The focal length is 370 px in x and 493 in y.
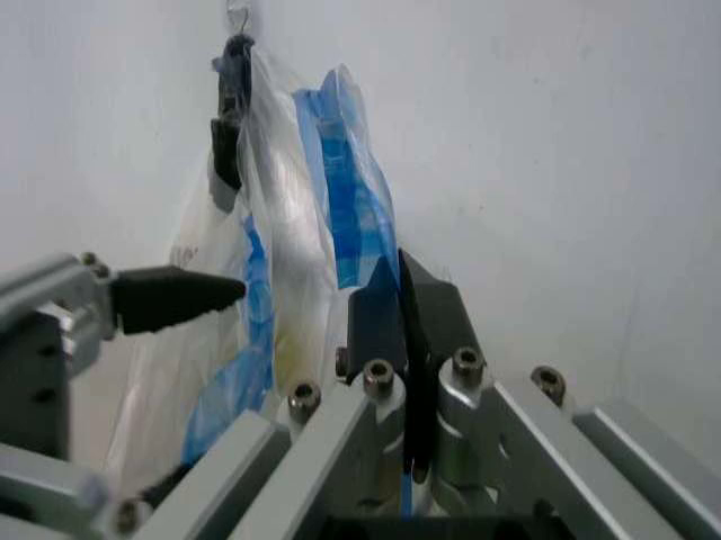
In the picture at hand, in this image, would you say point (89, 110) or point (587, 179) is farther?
point (89, 110)

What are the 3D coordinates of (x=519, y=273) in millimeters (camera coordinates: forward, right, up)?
(365, 163, -2)

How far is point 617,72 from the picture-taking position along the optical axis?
0.309 meters

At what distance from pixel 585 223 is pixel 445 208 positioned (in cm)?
12.9

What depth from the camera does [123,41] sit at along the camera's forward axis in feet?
1.345

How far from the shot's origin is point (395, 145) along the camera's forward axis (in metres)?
0.365

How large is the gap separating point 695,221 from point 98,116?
636mm

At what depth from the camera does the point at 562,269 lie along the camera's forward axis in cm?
35.5

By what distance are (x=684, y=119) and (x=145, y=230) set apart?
56.8 centimetres

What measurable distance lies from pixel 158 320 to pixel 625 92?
0.382 m

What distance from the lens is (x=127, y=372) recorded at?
0.523m

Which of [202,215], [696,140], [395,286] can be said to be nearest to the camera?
[395,286]

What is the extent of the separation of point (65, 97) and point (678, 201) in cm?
66.6

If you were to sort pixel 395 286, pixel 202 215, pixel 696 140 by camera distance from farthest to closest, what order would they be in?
pixel 202 215, pixel 696 140, pixel 395 286

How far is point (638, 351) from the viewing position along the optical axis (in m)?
0.356

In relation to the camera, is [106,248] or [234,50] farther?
[106,248]

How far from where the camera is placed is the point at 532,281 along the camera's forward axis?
0.364 m

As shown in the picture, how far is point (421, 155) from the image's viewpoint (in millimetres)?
362

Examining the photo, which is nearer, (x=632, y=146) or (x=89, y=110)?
(x=632, y=146)

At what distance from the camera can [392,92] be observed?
13.94 inches

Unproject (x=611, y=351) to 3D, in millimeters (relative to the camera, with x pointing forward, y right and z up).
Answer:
(362, 254, -60)

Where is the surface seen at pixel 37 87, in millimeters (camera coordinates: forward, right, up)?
(453, -400, 173)

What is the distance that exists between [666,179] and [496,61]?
168 mm
